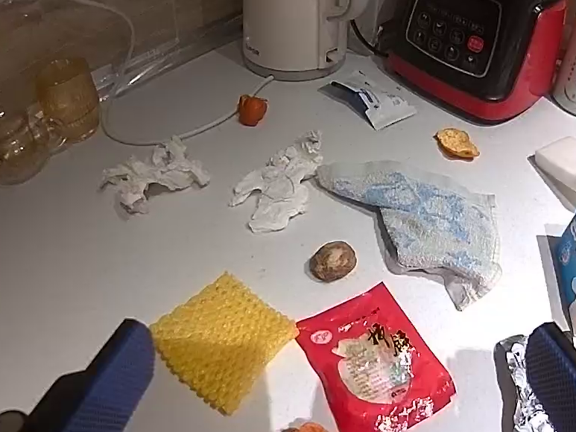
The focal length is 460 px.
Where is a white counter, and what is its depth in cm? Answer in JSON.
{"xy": [48, 271], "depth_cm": 37.0}
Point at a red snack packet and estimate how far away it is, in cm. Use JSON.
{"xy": [375, 366], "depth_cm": 33.3}
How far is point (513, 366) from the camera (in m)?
0.337
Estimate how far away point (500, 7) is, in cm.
46.2
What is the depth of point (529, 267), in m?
0.408
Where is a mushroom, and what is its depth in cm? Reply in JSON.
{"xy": [333, 259], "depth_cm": 37.1}
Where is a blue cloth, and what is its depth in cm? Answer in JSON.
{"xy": [422, 223], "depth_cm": 39.5}
